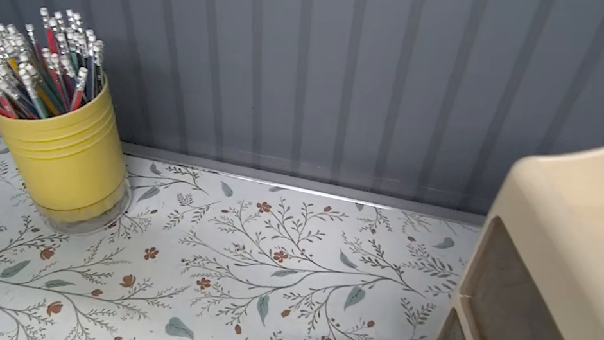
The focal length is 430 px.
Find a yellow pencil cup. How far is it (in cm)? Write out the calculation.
Location: (63, 150)
Edges: (23, 177), (121, 149)
Size in pixels = sqrt((121 - 23)^2 + (177 - 149)^2) = 102 px
Actual size ≈ 10.1 cm
Distance = focal length * actual size / size in pixels = 430 * 10.1 / 102 = 42.6 cm
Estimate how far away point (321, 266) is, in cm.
48.6
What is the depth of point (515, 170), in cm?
20.2
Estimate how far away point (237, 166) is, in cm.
60.7
